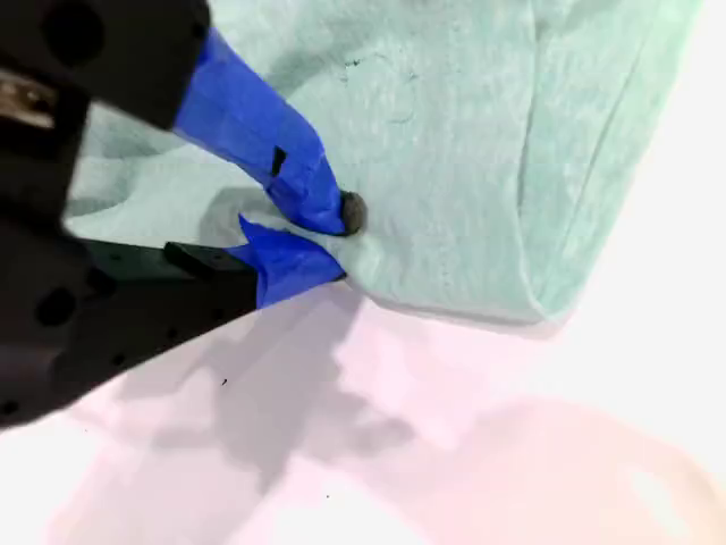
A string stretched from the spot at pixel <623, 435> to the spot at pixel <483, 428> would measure 0.033 meters.
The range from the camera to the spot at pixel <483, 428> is 0.129 meters.
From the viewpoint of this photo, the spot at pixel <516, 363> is 0.129 meters away.
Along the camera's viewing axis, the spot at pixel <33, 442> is 0.192 meters out.
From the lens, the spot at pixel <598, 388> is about 0.121 meters away.
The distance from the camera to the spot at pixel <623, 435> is 0.117 meters.
